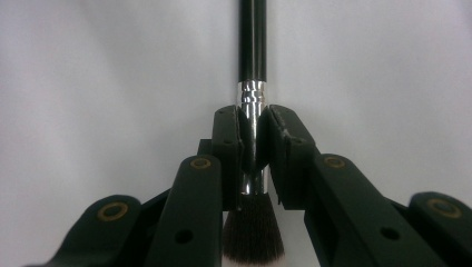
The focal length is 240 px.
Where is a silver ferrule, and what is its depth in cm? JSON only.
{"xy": [251, 97], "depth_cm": 9.1}
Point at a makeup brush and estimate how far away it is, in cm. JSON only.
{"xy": [253, 246], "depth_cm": 8.3}
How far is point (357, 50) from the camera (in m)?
0.108
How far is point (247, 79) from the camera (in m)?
0.092
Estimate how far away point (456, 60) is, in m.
0.106
